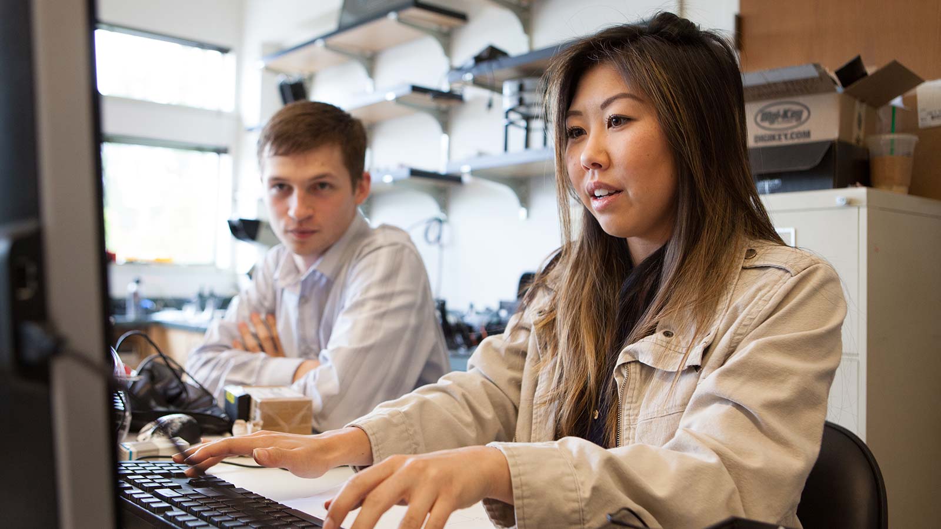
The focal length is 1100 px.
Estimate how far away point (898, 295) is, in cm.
186.7
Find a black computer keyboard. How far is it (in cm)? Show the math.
Location: (195, 500)
Edge pixels: (117, 486), (323, 522)
Apparent size = sqrt((323 - 117)**2 + (522 - 486)**2) = 209 px
Physical size ~ 19.6 cm
Distance = focal length * physical size / apparent size = 1100 * 19.6 / 209 = 103.2 cm
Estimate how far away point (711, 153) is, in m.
1.208
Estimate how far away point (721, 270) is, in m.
1.169
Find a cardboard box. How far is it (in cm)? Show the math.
Location: (817, 104)
Edge pixels: (746, 114), (920, 82)
Apparent size = sqrt((920 - 746)**2 + (114 - 82)**2) = 177 px
Physical size ~ 31.2 cm
Distance = focal length * physical size / apparent size = 1100 * 31.2 / 177 = 193.9 cm
